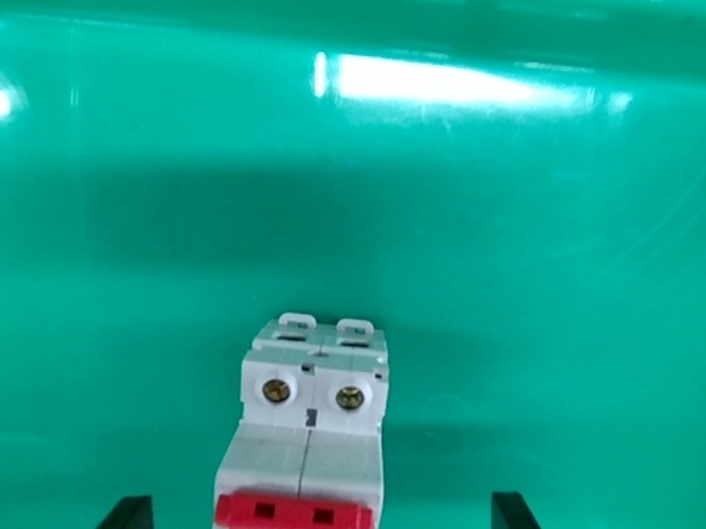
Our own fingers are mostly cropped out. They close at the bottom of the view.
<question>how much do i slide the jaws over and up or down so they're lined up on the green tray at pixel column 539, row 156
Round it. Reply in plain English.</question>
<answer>Roughly 6 centimeters to the right and 10 centimeters up.</answer>
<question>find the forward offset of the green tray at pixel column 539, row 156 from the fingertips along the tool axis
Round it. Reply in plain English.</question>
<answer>1 centimeter from the fingertips.</answer>
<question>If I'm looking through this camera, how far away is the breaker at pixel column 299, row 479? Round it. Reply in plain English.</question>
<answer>12 centimeters or so.</answer>
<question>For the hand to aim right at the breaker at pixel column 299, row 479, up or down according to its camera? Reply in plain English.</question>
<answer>I'd say up.</answer>
